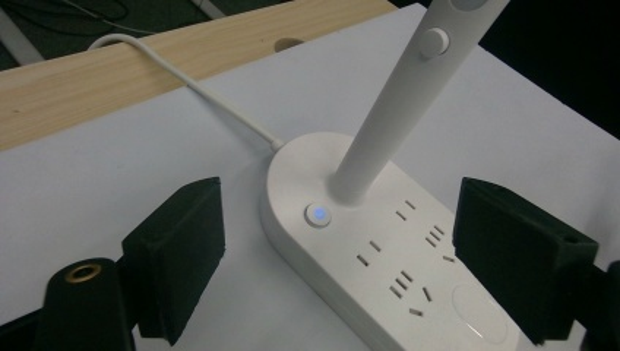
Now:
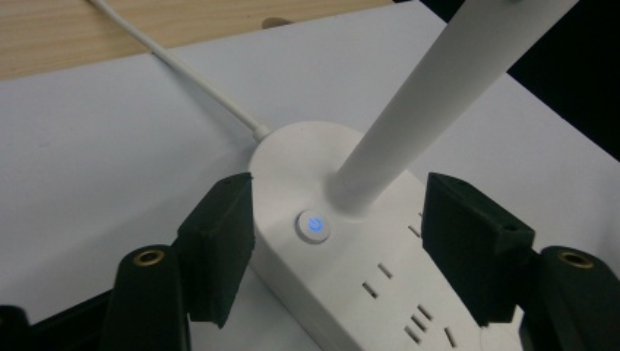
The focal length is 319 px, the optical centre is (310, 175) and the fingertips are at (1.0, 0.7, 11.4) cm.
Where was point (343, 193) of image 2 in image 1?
[340, 187]
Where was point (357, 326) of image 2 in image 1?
[352, 287]
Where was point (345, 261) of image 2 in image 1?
[343, 239]
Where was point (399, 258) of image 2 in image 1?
[387, 236]
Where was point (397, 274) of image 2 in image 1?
[384, 248]
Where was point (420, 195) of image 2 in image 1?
[408, 185]
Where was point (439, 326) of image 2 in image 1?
[418, 286]
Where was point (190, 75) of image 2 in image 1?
[218, 102]
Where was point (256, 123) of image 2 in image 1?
[272, 137]
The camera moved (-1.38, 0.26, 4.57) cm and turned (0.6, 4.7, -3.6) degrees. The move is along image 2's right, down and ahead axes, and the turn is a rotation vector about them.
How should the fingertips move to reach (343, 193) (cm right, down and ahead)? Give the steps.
Same point in image 1: (340, 187)
Lens distortion: small
With the camera's turn undone = (340, 187) rotated by (-0.6, -4.7, 3.6) degrees = (313, 191)
Parallax in x = 313 - 343 = -30 px
Pixels from centre = 313 - 310 = 3 px
Depth = (focal length * move right - pixels from centre * move ahead) / parallax = (319 * (-1.38) - 3 * 4.57) / (-30) = (-440.22 - 13.71) / (-30) = -453.93 / (-30) = 15.1 cm
Right of the camera = (x - centre x) * depth / focal length = (343 - 310) * 15.1 / 319 = 1.6 cm
Down from the camera = (y - centre y) * depth / focal length = (193 - 175) * 15.1 / 319 = 0.9 cm
Offset = (right, down, depth) - fingertips = (1.6, 0.9, 15.1) - (1.0, 0.7, 11.4) = (0.6, 0.2, 3.7) cm
Would closing now pinch that exact spot? no
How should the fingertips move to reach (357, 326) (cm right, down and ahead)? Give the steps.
Same point in image 1: (352, 287)
Lens distortion: small
With the camera's turn undone = (352, 287) rotated by (-0.6, -4.7, 3.6) degrees = (319, 292)
Parallax in x = 319 - 357 = -38 px
Pixels from centre = 319 - 310 = 9 px
Depth = (focal length * move right - pixels from centre * move ahead) / parallax = (319 * (-1.38) - 9 * 4.57) / (-38) = (-440.22 - 41.13) / (-38) = -481.35 / (-38) = 12.7 cm
Right of the camera = (x - centre x) * depth / focal length = (357 - 310) * 12.7 / 319 = 1.9 cm
Down from the camera = (y - centre y) * depth / focal length = (326 - 175) * 12.7 / 319 = 6.0 cm
Offset = (right, down, depth) - fingertips = (1.9, 6.0, 12.7) - (1.0, 0.7, 11.4) = (0.9, 5.3, 1.3) cm
Would closing now pinch that exact spot? no
